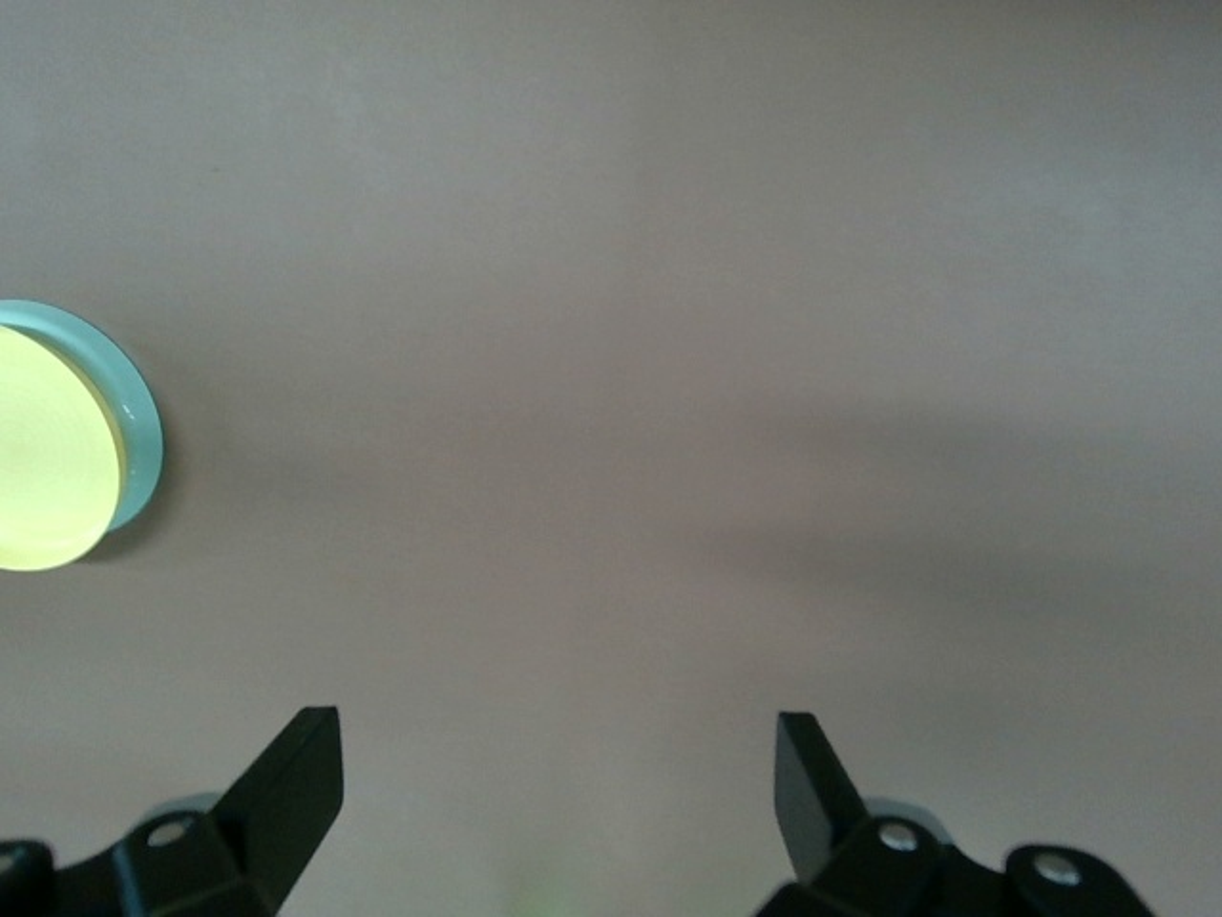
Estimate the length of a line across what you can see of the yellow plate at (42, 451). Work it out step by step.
Physical size ≈ 14.6 cm
Edge pixels: (62, 358), (62, 562)
Size in pixels = 562 - 358 = 204 px
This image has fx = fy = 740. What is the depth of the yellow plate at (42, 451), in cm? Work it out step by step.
Distance from the camera = focal length · physical size / size in pixels = 740 · 14.6 / 204 = 53.0 cm
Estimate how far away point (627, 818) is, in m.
0.620
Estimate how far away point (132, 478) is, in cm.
53.2
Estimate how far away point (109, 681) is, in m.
0.612
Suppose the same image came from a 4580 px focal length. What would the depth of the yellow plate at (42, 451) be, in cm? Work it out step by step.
Distance from the camera = focal length · physical size / size in pixels = 4580 · 14.6 / 204 = 327.8 cm
